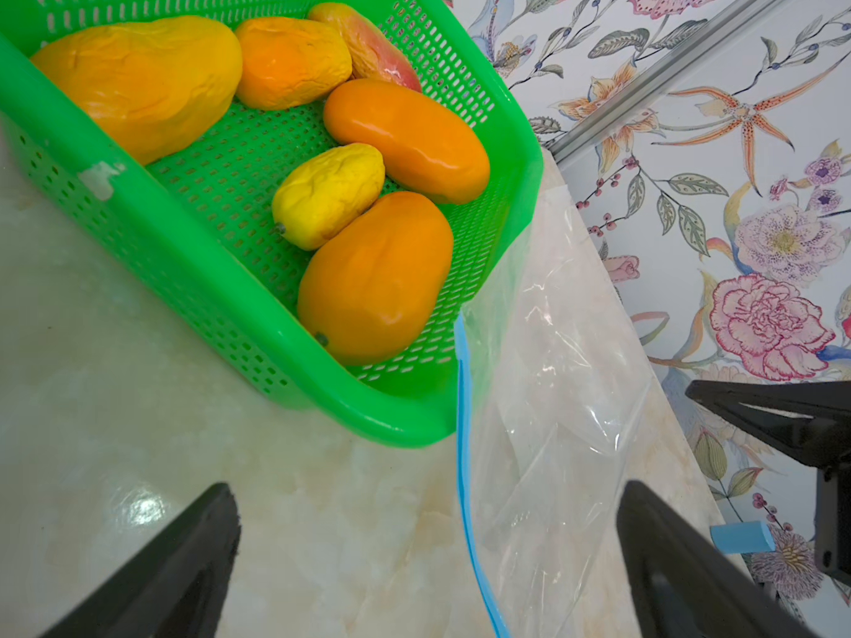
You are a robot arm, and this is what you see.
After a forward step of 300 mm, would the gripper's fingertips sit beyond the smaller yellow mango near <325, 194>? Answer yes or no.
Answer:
yes
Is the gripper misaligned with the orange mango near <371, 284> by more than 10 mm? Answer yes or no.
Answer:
yes
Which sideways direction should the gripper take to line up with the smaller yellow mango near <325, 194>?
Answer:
left
